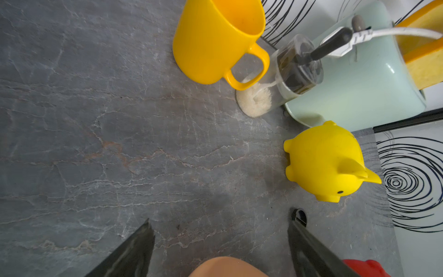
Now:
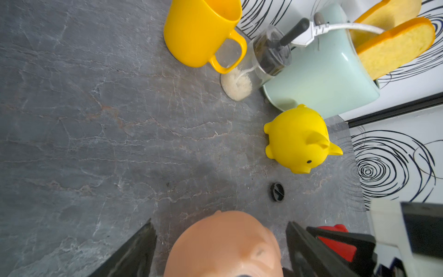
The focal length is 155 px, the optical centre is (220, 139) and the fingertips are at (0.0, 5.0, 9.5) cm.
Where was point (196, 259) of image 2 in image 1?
out of view
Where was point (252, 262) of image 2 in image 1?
out of view
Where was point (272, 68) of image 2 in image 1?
[300, 87]
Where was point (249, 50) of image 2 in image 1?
[272, 65]
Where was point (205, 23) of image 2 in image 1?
[221, 40]
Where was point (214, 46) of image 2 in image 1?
[230, 61]
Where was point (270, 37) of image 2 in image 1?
[299, 51]
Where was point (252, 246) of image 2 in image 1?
out of view
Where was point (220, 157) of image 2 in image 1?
[236, 186]
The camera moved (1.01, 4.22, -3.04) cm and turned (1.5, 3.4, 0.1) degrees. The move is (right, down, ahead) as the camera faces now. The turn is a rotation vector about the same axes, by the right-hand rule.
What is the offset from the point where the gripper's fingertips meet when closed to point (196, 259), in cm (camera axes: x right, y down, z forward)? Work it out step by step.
Same point in image 1: out of view, so can't triangulate
Estimated depth ≈ 12.1 cm
Right of the camera ≈ -1.8 cm
Down from the camera ≈ 8.7 cm
Offset = (right, down, depth) - fingertips = (-1.8, 8.7, 12.1) - (0.0, 5.0, 9.5) = (-1.8, 3.7, 2.6) cm
Would the fingertips close on that exact spot? no
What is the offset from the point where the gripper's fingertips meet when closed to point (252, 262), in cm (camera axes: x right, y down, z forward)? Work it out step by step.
Same point in image 1: out of view, so can't triangulate
Estimated depth ≈ 11.5 cm
Right of the camera ≈ 2.4 cm
Down from the camera ≈ 8.5 cm
Offset = (right, down, depth) - fingertips = (2.4, 8.5, 11.5) - (0.0, 5.0, 9.5) = (2.4, 3.5, 2.0) cm
Would the fingertips close on that exact spot? no
